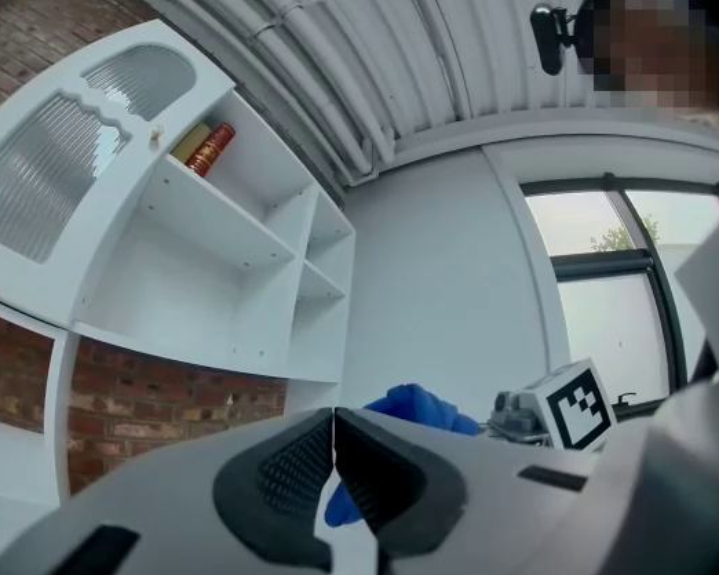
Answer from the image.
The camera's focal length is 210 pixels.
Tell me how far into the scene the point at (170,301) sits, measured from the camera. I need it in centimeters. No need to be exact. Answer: About 41 cm from the camera.
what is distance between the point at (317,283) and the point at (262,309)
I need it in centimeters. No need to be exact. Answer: Straight line: 22 cm.
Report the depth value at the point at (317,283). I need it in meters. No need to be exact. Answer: Depth: 0.70 m.
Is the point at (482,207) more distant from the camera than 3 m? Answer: no
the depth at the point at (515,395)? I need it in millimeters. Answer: It's 160 mm away.
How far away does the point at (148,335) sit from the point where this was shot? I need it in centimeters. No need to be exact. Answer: 35 cm.
